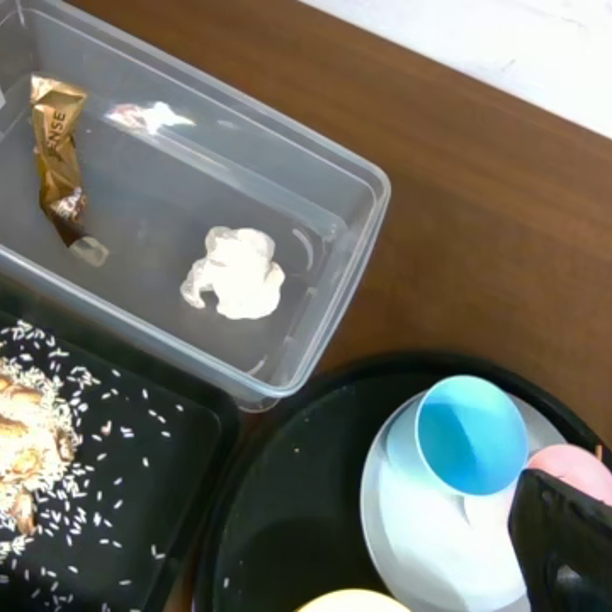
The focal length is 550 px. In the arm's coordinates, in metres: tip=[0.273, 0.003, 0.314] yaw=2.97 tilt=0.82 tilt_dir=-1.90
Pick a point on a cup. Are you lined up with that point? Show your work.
Cup: pixel (456, 436)
Going straight down, the gripper lands at: (171, 505)
Error right in the image ≈ 0.193 m
Error up in the image ≈ 0.047 m
Image right, in the arm's axes = (cos(yaw), sin(yaw)) = (cos(2.97), sin(2.97)) = (-0.985, 0.171)
Image up, in the arm's axes = (-sin(yaw), cos(yaw)) = (-0.171, -0.985)
Move = error right × image right + error up × image up = 0.193 × (-0.985, 0.171) + 0.047 × (-0.171, -0.985) = (-0.198, -0.013) m
Target = tip + move = (0.273, 0.003) + (-0.198, -0.013) = (0.075, -0.010) m
Length of the move = √((-0.198)² + (-0.013)²) = 0.198 m
Lined up (within 0.02 m)? 0.198 ≥ 0.02, so no
